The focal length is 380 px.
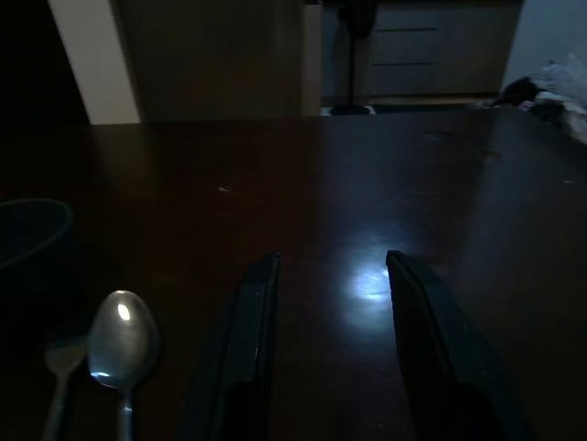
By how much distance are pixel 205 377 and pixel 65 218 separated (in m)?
0.24

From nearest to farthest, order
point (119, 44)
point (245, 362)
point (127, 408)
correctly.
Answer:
point (245, 362) → point (127, 408) → point (119, 44)

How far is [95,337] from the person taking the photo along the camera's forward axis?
215 millimetres

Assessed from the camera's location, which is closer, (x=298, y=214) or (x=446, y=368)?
(x=446, y=368)

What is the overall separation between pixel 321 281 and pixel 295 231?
7.1cm

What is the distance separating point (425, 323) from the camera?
3.08 inches

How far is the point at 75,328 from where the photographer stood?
238mm

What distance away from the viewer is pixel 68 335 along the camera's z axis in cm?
23.3

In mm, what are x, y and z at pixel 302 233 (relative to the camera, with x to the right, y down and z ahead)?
(8, 11, 330)

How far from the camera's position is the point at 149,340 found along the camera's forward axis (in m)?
0.22

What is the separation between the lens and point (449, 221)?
0.34m

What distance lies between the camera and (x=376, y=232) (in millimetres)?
328

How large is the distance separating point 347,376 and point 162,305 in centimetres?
13.1

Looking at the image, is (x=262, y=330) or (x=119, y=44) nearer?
(x=262, y=330)

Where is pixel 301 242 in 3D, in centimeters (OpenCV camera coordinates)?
(0.7, 1.9, 31.7)

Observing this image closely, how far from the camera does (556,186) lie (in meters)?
0.39

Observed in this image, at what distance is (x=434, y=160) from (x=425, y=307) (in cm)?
41.6

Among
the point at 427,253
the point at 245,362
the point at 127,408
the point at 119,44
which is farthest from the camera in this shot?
the point at 119,44

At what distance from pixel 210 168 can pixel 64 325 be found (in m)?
0.27

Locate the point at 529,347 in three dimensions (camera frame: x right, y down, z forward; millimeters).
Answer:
(136, 73, 217)

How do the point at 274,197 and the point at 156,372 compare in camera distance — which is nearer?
the point at 156,372

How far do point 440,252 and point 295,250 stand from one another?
116 millimetres

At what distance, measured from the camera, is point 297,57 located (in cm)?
102.7
